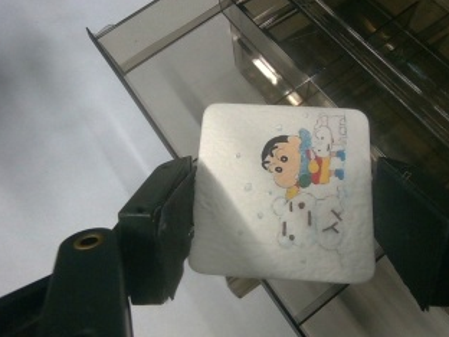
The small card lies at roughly 3.4 inches from the camera.
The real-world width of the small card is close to 1.9 inches.
